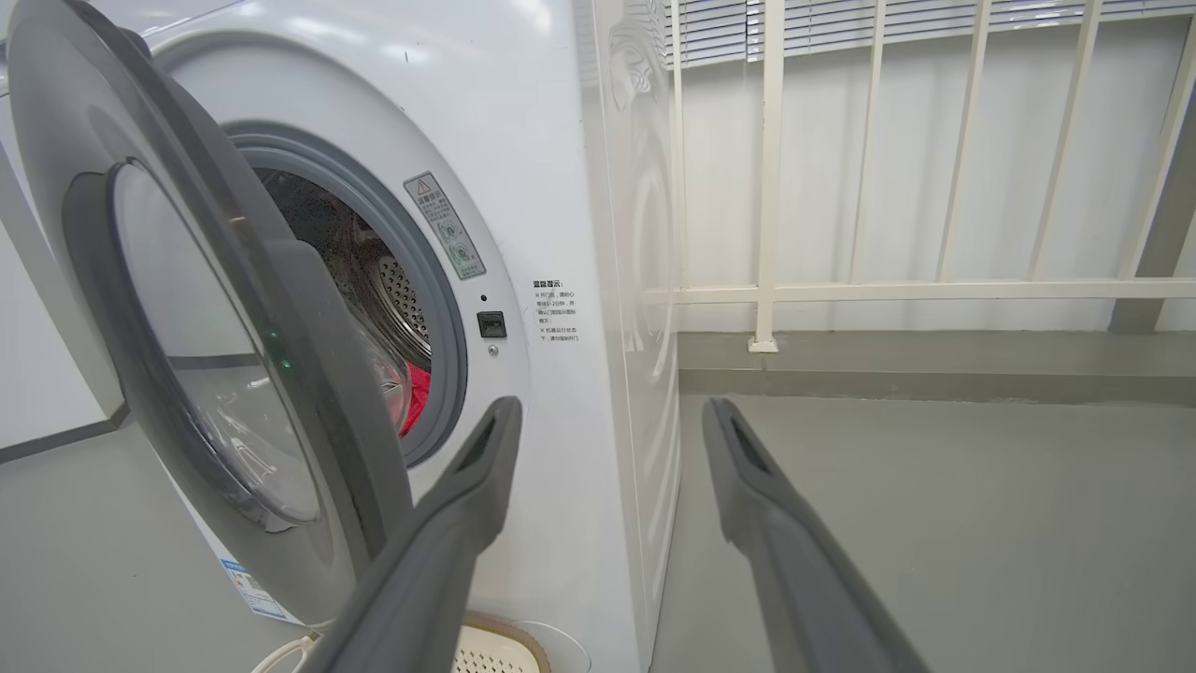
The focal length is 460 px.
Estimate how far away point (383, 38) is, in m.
0.28
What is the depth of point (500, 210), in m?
0.30
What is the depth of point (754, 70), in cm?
92.7
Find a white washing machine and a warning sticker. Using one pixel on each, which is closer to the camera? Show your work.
White washing machine: at (446, 127), depth ≈ 29.1 cm
Warning sticker: at (434, 204), depth ≈ 33.2 cm
Compare the depths: 29.1 < 33.2
Answer: white washing machine
